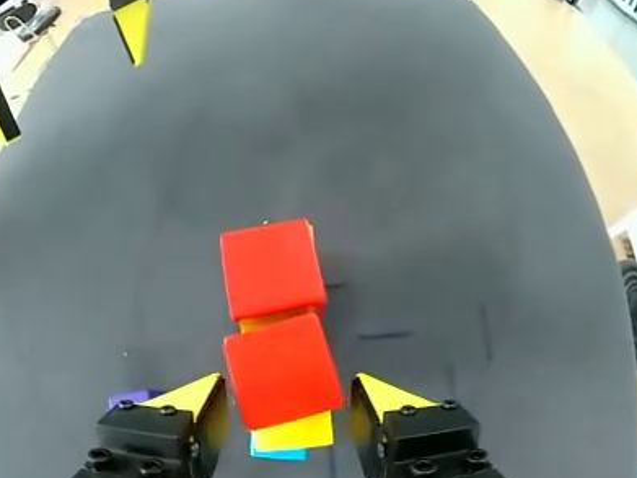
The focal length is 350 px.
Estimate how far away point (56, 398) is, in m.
0.195
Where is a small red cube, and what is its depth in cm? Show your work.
Position in the image: (284, 379)
Endpoints: (233, 387), (332, 358)
Size in the image = sqrt((332 - 233)^2 + (387 - 358)^2) = 103 px
Actual size ≈ 3.0 cm
Depth = focal length * actual size / size in the image = 350 * 3.0 / 103 = 10.2 cm
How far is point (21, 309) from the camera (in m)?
0.221
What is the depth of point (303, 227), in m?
0.114
